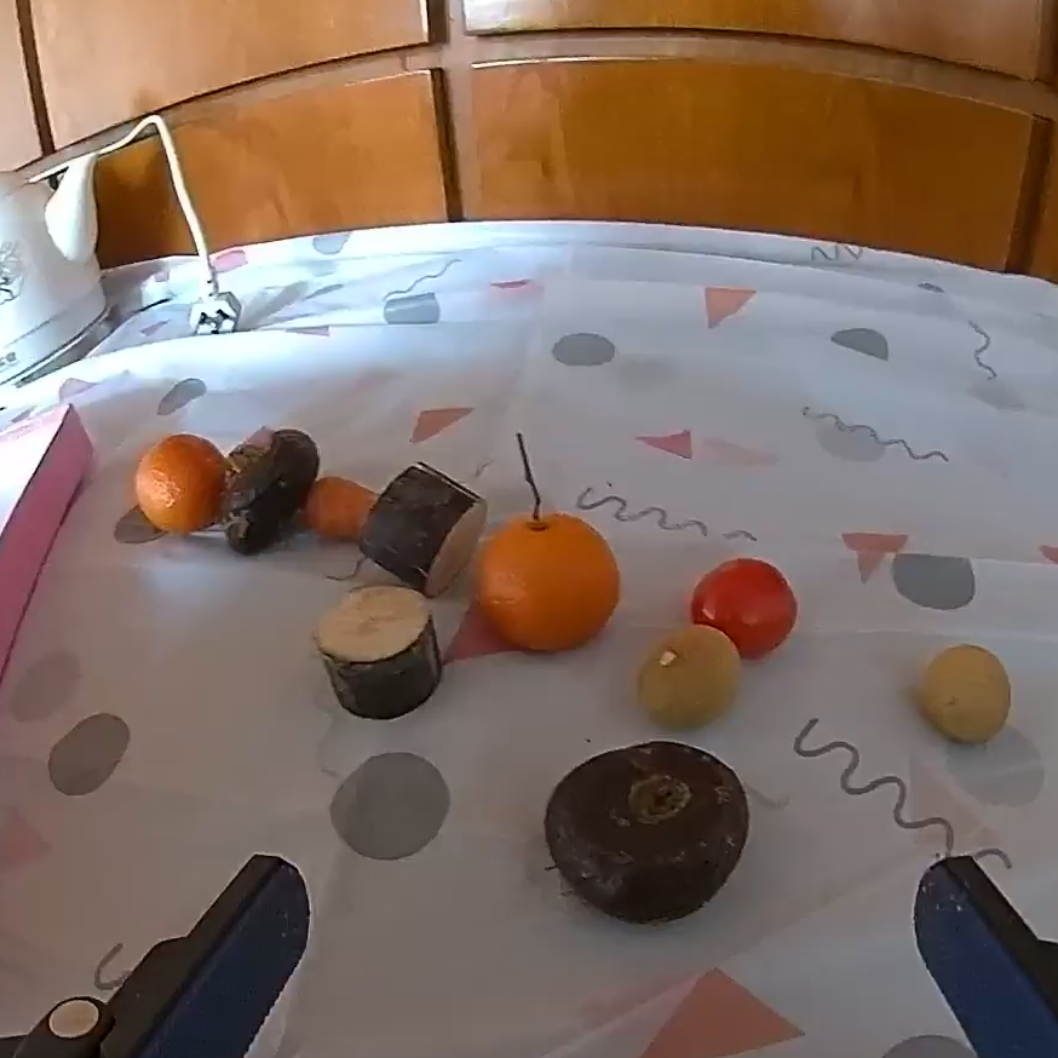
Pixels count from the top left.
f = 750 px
[request] Looking at the picture, what's the actual width of the dark brown round fruit at 642,824? Use a full sentence.
[reply] The dark brown round fruit at 642,824 measures 4.3 centimetres across.
[request] The white floral kettle at 44,300 or the dark brown round fruit at 642,824, which one's closer? Use a full sentence.
[reply] The nearer to the camera, of the dark brown round fruit at 642,824 and the white floral kettle at 44,300, is the dark brown round fruit.
[request] Give the depth of the red tomato at 743,601 relative to the camera. Use a full sentence.
[reply] The z-distance from the camera to the red tomato at 743,601 is 20.5 centimetres.
